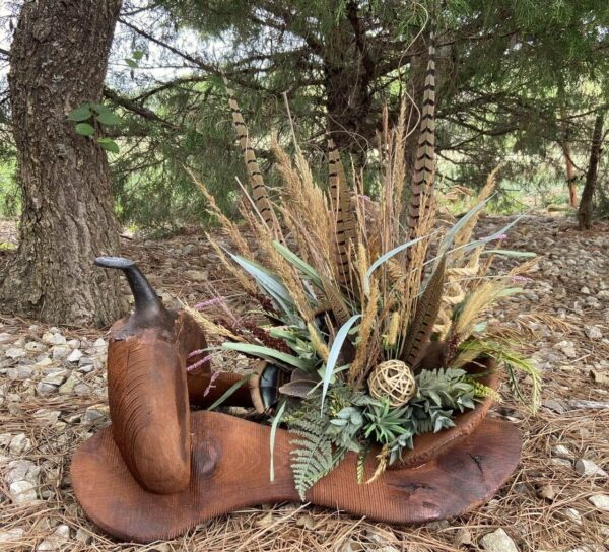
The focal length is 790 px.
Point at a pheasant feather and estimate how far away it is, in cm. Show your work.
Pixel: (423, 154)
Edge pixels: (409, 260), (433, 47)
Span in the image = √((433 − 409)² + (260 − 47)²) = 214 px
Physical span ≈ 27.8 cm
Depth = focal length × physical span ÷ span in the image = 790 × 27.8 ÷ 214 = 102.6 cm
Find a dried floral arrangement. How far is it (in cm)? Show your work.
Pixel: (362, 305)
Edge pixels: (329, 141), (396, 461)
Span in the image = √((396 − 329)² + (461 − 141)²) = 327 px
Physical span ≈ 45.1 cm
Depth = focal length × physical span ÷ span in the image = 790 × 45.1 ÷ 327 = 109.0 cm
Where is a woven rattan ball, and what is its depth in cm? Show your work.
Pixel: (392, 383)
Edge pixels: (373, 371), (413, 394)
Span in the image = √((413 − 373)² + (394 − 371)²) = 46 px
Physical span ≈ 6.1 cm
Depth = focal length × physical span ÷ span in the image = 790 × 6.1 ÷ 46 = 104.8 cm
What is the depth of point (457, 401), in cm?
103.8
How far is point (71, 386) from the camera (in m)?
1.429
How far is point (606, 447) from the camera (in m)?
1.206
